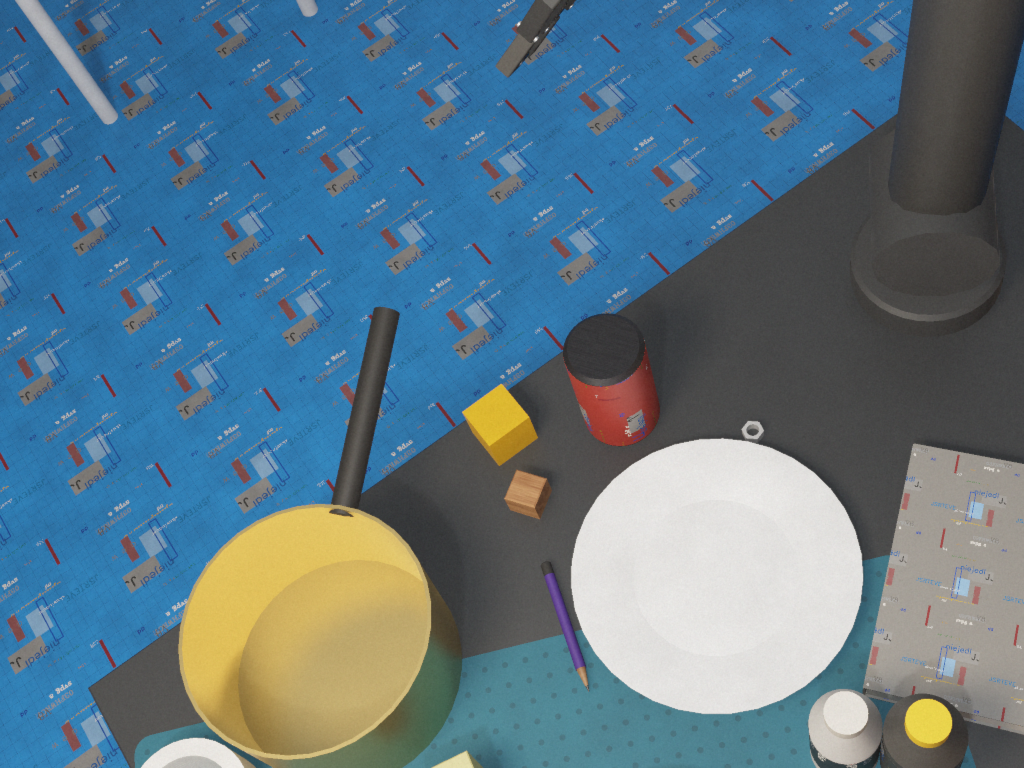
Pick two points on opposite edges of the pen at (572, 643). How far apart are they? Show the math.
Real size ~ 11.2 cm
Edges: (545, 562), (588, 691)
Apparent size = sqrt((588 - 545)**2 + (691 - 562)**2) = 136 px
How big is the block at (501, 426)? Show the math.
Real size ~ 5.6 cm
Edges: (481, 398), (519, 450)
Apparent size = sqrt((519 - 481)**2 + (450 - 398)**2) = 64 px
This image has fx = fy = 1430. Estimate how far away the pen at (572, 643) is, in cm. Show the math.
Depth = focal length * real size / apparent size = 1430 * 11.2 / 136 = 117.8 cm
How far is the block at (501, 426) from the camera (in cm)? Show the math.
Depth = focal length * real size / apparent size = 1430 * 5.6 / 64 = 125.1 cm
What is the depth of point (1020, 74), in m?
2.080
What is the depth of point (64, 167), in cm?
236.1
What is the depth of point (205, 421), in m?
2.081
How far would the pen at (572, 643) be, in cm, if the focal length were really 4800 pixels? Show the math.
Depth = focal length * real size / apparent size = 4800 * 11.2 / 136 = 395.3 cm
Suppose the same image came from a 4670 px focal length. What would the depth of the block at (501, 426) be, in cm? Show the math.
Depth = focal length * real size / apparent size = 4670 * 5.6 / 64 = 408.6 cm
